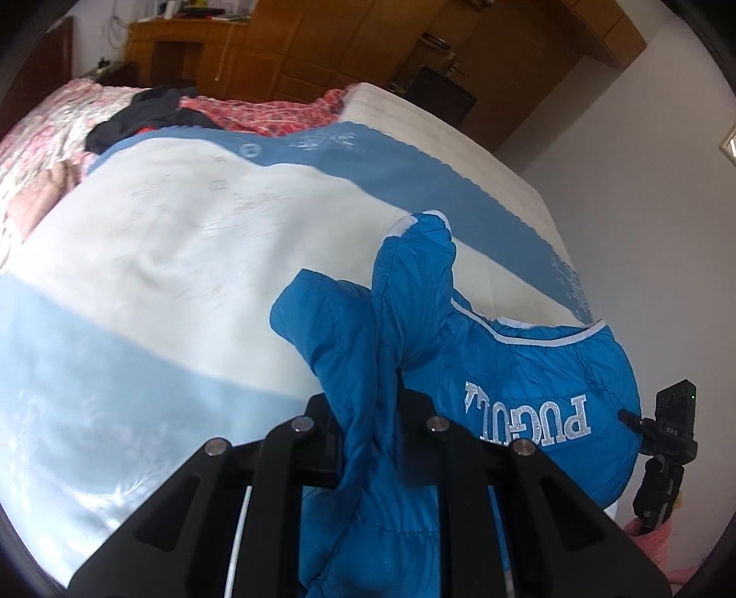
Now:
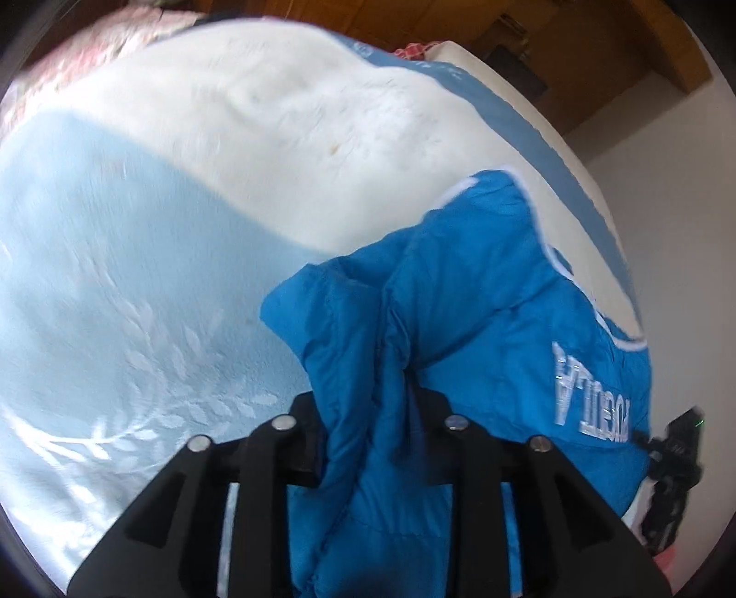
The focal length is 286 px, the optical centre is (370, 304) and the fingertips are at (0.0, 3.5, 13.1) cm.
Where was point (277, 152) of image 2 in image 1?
[179, 304]
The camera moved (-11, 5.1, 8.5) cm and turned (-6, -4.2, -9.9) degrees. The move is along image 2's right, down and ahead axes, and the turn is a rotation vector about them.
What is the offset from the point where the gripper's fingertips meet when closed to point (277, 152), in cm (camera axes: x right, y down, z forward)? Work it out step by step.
In image 1: (179, 304)
Lens distortion: too large to triangulate
Estimated depth ≈ 17.2 cm
Right of the camera ≈ -6.6 cm
Down from the camera ≈ -10.7 cm
Offset = (right, down, depth) - fingertips = (-6.6, -10.7, 17.2) - (0.0, 3.5, 13.1) = (-6.6, -14.2, 4.1) cm
If I closed now, would that point be between the fingertips? no
